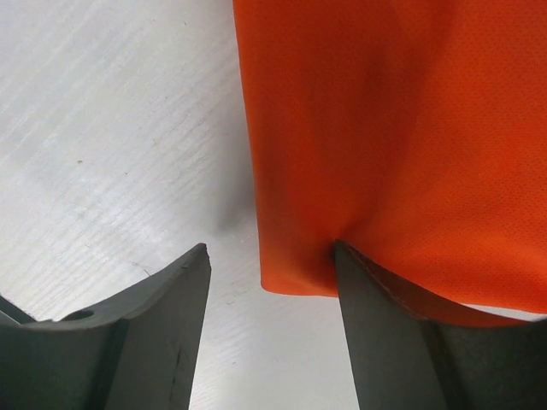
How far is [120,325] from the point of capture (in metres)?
0.064

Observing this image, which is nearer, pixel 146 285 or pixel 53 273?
pixel 146 285

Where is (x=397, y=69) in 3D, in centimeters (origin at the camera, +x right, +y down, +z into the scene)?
(4.3, -4.9, 11.6)

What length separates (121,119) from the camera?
0.441ft

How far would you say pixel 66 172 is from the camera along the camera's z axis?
0.478 ft

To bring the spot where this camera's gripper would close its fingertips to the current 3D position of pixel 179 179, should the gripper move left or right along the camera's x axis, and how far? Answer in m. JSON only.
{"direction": "left", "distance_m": 0.041}

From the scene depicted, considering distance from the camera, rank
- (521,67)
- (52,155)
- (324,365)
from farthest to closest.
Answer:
(324,365), (52,155), (521,67)

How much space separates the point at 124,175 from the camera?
0.146 m

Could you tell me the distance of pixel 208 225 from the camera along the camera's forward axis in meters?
0.157

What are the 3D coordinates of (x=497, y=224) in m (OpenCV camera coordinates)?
(0.094, 0.006, 0.138)

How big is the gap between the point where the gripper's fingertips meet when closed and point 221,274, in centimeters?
3.7

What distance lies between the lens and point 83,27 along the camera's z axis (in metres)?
0.119

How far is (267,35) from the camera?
0.361 ft

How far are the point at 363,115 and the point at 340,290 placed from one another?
2.69 inches

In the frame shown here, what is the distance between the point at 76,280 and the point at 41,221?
37mm

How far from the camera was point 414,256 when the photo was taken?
0.483ft

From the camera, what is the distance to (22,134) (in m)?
0.138

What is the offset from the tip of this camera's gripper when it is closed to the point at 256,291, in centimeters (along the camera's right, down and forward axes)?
(-0.8, 2.6, 2.7)

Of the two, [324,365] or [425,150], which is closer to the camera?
[425,150]

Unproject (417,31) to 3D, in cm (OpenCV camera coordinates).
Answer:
(4.8, -5.9, 10.9)

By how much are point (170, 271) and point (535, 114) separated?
0.457 ft

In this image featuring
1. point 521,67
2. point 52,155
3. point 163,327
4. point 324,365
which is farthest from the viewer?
point 324,365

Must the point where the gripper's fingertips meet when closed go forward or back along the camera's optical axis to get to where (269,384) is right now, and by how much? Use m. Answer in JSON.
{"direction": "forward", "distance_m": 0.064}

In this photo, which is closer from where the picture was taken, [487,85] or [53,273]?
[487,85]

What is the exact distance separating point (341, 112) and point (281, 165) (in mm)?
30

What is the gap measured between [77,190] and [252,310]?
0.347 feet

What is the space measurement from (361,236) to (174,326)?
8.6cm
